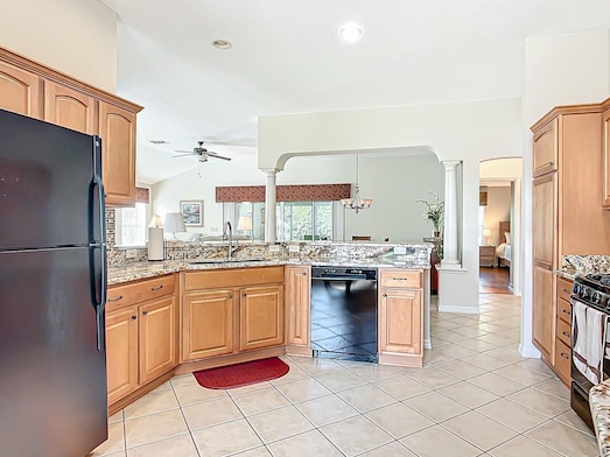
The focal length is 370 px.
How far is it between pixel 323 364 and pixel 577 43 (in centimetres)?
356

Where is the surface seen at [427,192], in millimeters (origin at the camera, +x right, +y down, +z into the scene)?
(2837, -819, 8471)

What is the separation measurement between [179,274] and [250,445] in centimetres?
145

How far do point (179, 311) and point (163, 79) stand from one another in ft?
8.84

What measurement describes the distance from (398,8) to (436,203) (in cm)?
607

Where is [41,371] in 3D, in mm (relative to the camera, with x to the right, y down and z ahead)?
(-1154, 628, 1704)

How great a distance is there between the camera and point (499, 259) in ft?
32.8

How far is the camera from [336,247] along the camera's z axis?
379cm

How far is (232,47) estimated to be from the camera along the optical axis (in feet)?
11.3

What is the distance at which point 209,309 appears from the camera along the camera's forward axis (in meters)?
3.13

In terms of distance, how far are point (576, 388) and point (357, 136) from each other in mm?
3869

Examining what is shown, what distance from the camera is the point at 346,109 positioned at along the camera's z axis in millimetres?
5215

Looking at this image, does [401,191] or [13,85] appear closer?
[13,85]

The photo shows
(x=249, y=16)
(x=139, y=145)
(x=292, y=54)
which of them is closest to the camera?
(x=249, y=16)

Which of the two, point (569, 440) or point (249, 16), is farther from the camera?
point (249, 16)

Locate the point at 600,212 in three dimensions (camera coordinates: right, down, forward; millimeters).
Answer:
(2234, -118, 2713)

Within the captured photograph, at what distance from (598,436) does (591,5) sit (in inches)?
130

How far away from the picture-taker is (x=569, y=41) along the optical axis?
123 inches

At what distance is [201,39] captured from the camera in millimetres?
3292

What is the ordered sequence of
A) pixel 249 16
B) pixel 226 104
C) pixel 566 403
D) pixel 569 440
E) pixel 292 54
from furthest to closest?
pixel 226 104, pixel 292 54, pixel 249 16, pixel 566 403, pixel 569 440

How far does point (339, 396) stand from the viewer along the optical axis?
2.64 m

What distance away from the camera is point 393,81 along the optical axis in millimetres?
4131

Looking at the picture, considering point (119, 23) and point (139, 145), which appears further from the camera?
point (139, 145)
